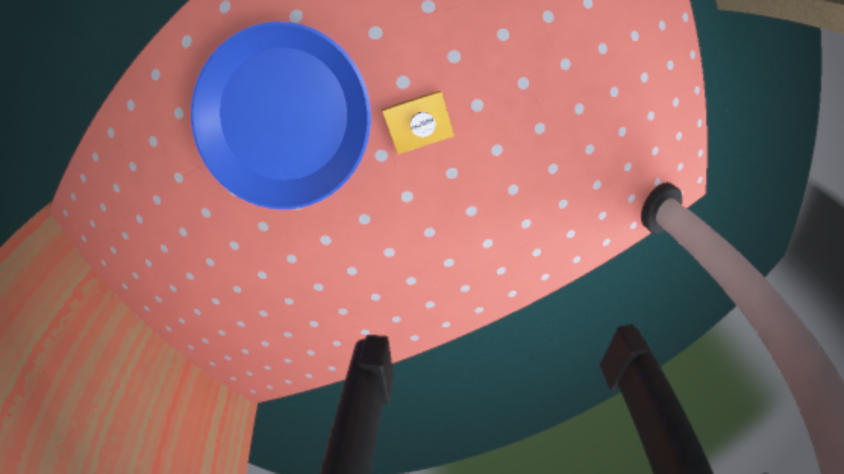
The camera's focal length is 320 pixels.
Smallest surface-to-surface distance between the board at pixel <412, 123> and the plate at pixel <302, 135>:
1.9 centimetres
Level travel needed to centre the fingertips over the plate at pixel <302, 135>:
15.5 centimetres
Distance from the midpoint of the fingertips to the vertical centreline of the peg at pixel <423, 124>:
2.1 centimetres
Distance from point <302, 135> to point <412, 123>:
11.8 centimetres
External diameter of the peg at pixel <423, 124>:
2.5 centimetres
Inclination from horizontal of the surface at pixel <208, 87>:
46 degrees
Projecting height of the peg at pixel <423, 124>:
0.6 centimetres
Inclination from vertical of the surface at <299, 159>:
90 degrees
